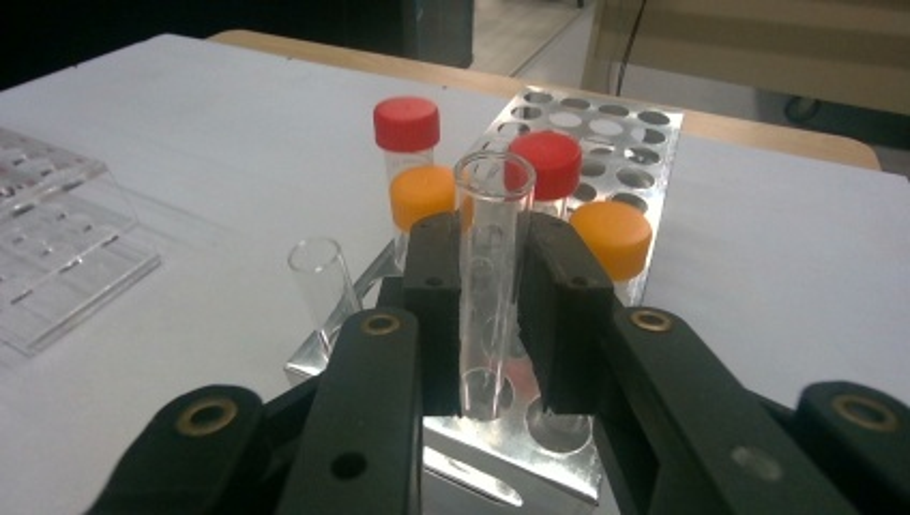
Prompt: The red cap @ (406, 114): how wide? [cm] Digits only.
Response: 2.0

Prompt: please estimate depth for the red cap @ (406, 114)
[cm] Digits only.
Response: 14.5

